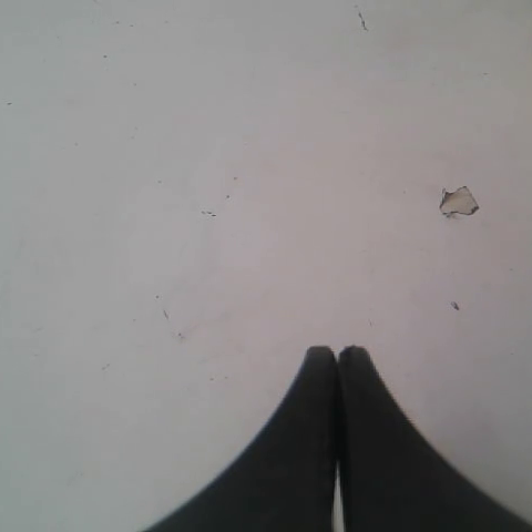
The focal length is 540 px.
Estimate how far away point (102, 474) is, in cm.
21.9
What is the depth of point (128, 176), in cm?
34.0
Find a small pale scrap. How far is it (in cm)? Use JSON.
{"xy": [459, 202], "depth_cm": 30.4}
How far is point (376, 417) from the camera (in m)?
0.086
